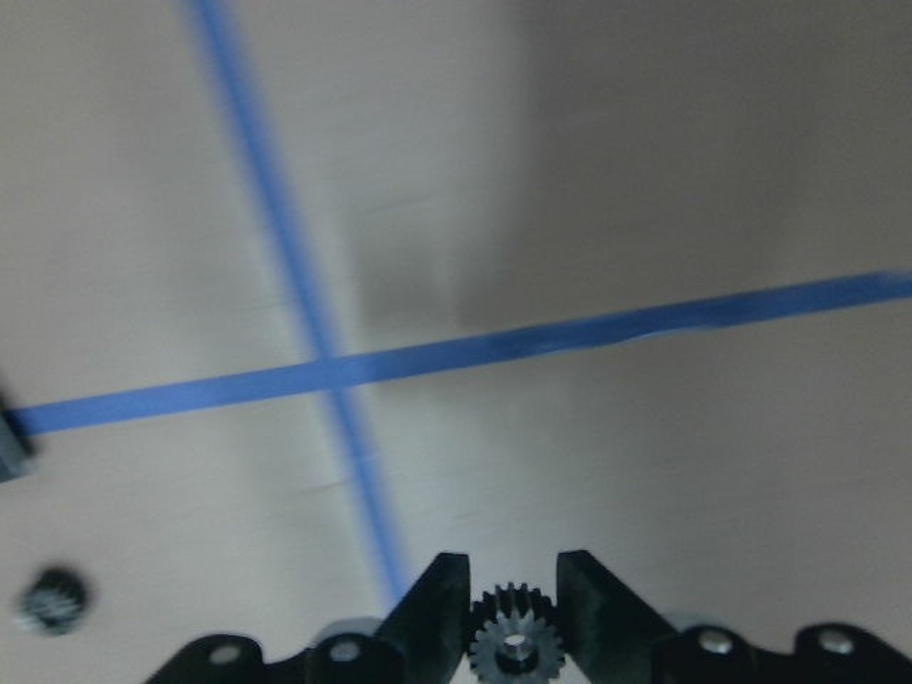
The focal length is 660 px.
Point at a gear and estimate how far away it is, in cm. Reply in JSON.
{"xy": [515, 647], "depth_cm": 13.9}
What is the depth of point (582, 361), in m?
0.207
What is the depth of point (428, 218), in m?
0.192
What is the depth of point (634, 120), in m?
0.183
